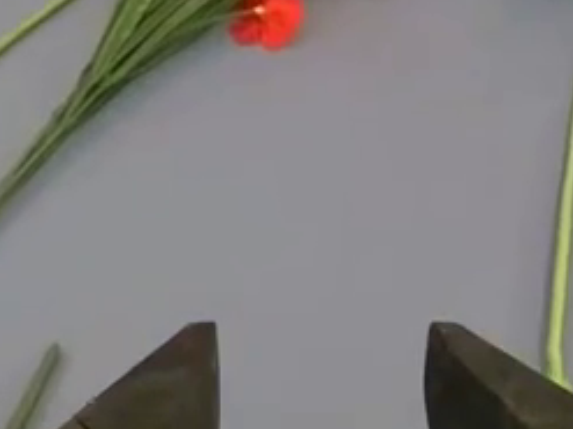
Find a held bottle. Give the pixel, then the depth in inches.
I can't see the held bottle here.

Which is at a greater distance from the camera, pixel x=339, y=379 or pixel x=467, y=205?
Pixel x=467, y=205.

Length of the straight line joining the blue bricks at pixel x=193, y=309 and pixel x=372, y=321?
No blue bricks in view, so I can't say.

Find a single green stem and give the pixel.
x=567, y=205

